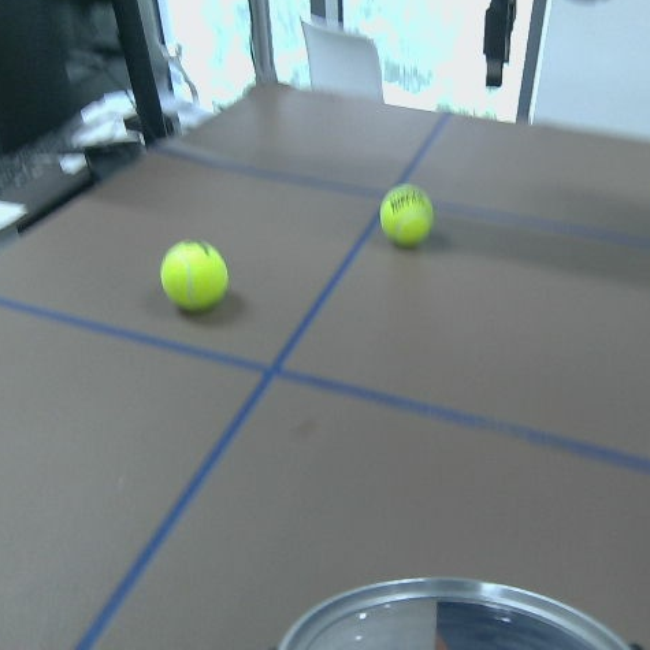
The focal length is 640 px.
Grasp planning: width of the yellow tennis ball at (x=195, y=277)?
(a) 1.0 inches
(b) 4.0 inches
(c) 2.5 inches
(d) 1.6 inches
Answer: (c) 2.5 inches
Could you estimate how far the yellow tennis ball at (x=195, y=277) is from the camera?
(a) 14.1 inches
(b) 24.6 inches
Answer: (b) 24.6 inches
